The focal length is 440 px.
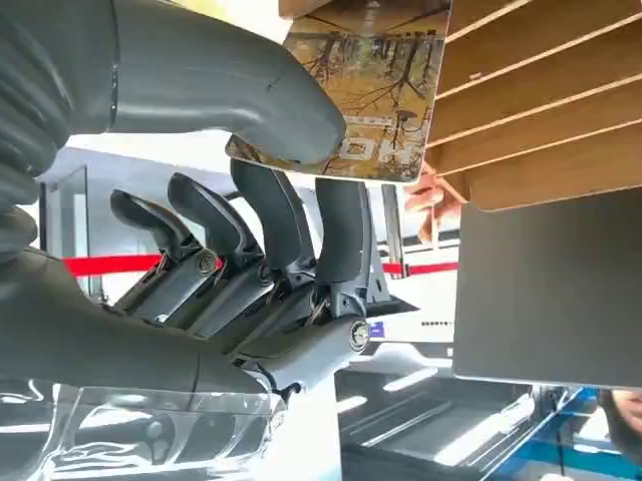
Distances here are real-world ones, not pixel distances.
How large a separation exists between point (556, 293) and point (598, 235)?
4.1cm

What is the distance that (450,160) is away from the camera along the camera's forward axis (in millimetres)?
204

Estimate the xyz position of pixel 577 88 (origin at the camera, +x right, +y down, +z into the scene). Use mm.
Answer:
(90, -54, 149)

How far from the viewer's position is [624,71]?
0.462 feet

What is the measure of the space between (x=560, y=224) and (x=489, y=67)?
151 mm

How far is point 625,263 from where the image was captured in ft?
0.767

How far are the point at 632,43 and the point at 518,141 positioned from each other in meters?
0.054

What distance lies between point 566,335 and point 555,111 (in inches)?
5.27

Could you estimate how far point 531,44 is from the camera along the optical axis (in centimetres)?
13.8

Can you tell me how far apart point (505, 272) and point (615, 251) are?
61mm

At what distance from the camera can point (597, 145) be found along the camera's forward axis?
19.3 cm

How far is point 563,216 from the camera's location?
0.849 ft

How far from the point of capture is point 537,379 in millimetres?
248

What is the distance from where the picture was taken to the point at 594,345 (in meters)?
0.233

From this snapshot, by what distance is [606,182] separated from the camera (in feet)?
0.619

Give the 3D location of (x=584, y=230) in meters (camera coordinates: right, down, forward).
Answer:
(0.155, -0.006, 0.250)

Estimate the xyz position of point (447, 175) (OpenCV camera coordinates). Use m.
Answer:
(0.065, -0.033, 0.220)

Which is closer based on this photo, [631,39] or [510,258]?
[631,39]

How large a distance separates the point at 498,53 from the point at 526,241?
0.509 ft

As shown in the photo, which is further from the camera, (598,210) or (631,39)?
(598,210)
